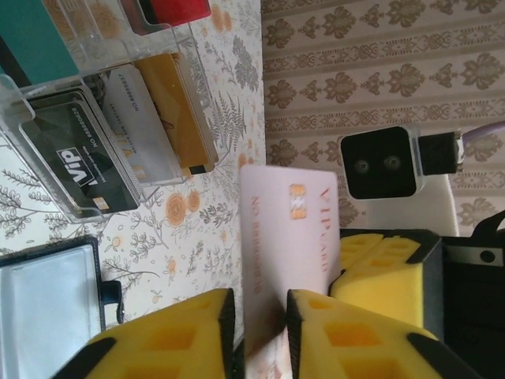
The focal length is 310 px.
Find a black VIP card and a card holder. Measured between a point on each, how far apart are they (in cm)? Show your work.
Black VIP card: at (61, 133), depth ≈ 19.6 cm
Card holder: at (55, 295), depth ≈ 21.8 cm
Offset across the image ≈ 11.3 cm
Depth offset = 21.8 - 19.6 = 2.2 cm
Total distance = √(offset across the image² + depth offset²) = √(11.3² + 2.2²) = 11.5 cm
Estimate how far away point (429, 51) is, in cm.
61.6
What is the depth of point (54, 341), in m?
0.218
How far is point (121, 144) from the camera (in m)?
0.221
